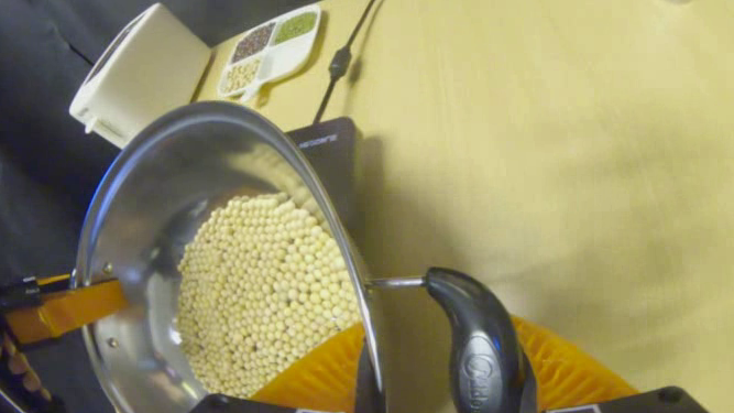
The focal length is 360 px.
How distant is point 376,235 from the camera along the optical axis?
11.37 inches

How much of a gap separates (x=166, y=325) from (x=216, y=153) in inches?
6.65

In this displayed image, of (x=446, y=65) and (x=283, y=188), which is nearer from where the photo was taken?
(x=283, y=188)

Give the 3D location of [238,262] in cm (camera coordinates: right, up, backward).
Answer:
(-8.9, -4.4, -22.8)

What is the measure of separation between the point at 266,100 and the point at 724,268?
502 mm

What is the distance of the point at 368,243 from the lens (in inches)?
11.40

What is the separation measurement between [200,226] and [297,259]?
0.099 meters

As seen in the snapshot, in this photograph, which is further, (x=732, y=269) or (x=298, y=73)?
(x=298, y=73)

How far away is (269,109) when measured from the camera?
0.402 meters

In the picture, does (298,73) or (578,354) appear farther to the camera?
(298,73)

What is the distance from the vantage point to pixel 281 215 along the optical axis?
0.218 m

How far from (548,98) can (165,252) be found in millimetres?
351

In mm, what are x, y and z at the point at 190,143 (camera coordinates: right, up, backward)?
(-114, 41, -202)

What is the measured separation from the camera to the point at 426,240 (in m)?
0.269

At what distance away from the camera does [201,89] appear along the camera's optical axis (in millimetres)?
479

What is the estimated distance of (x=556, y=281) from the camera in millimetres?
215

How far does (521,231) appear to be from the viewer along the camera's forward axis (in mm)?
238

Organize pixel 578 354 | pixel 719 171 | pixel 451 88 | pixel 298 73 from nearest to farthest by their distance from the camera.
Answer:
pixel 578 354, pixel 719 171, pixel 451 88, pixel 298 73

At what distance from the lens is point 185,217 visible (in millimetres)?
248

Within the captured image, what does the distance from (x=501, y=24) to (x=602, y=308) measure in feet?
1.067

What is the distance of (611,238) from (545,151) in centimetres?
9.4

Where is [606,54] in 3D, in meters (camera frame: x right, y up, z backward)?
(0.220, 0.161, -0.246)

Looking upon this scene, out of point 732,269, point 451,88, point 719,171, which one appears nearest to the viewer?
point 732,269
